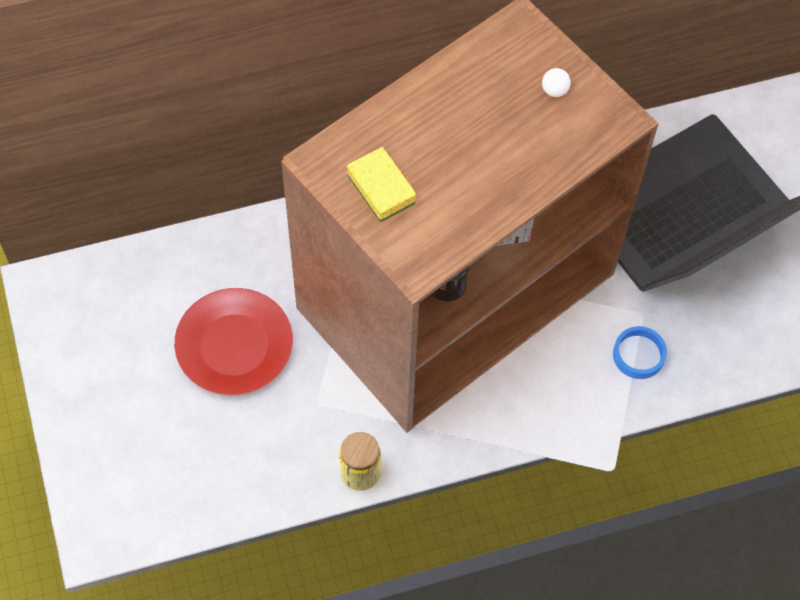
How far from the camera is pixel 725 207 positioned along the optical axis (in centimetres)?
287.6

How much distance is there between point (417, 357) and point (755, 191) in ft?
2.667

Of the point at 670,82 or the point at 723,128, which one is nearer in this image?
the point at 723,128

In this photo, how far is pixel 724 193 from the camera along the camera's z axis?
2891 millimetres

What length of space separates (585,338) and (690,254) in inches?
10.13

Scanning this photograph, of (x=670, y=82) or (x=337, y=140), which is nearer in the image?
(x=337, y=140)

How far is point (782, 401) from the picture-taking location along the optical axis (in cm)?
371.5

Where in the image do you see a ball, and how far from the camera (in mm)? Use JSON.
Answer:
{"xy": [556, 82], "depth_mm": 2364}

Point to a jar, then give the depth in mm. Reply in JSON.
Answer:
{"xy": [360, 461], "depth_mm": 2543}

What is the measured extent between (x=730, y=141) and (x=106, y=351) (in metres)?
1.215

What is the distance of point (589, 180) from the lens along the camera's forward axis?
103.01 inches

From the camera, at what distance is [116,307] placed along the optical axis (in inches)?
109.51

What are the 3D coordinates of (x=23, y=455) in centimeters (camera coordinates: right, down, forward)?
(-87.2, 36.0, 362.8)

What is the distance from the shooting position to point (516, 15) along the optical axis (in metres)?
2.467

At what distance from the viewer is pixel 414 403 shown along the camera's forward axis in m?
2.694

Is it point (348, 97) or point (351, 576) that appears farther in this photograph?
point (351, 576)

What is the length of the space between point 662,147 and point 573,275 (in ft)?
1.069

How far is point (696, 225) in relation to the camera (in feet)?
9.377

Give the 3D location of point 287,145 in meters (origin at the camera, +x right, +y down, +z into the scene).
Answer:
(-0.216, -0.297, 3.008)
